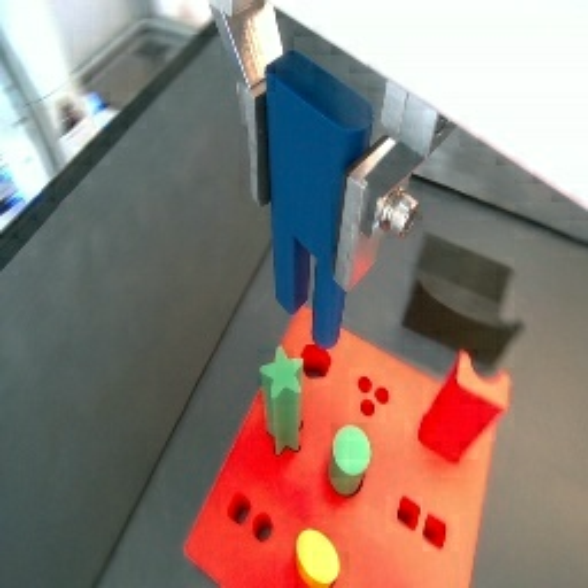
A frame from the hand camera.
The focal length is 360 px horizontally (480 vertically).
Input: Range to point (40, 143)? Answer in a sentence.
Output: I'd estimate 49.0 cm.
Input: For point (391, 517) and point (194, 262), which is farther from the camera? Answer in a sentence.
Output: The more distant is point (194, 262).
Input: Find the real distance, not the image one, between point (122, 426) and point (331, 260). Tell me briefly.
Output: Roughly 32.0 cm in a straight line.
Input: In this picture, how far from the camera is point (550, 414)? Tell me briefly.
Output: Looks like 42.3 cm.
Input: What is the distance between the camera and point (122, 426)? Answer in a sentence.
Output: It's roughly 37.6 cm from the lens.
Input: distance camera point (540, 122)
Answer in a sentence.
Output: It's about 6.5 cm away.
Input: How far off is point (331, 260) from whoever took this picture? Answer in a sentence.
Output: I'd say 14.6 cm.
